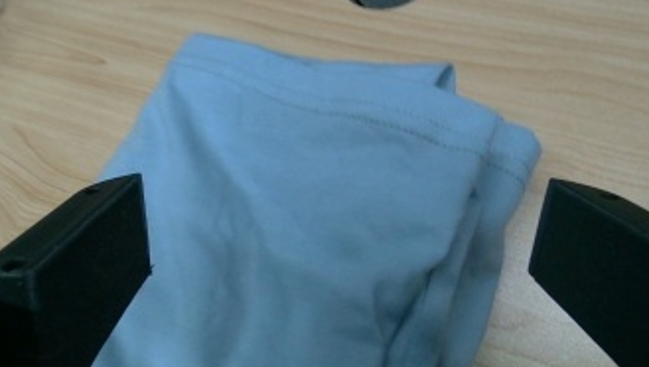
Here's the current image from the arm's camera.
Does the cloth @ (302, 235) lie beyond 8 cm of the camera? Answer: yes
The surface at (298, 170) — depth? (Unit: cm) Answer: Looks like 15.6 cm.
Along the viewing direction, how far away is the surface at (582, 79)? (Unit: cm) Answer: Depth: 20.6 cm.
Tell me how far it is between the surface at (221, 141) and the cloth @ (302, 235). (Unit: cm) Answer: Around 5.1 cm, point to point.
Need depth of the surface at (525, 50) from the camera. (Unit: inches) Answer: 8.6 in or so.
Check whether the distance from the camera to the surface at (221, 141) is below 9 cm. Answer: no
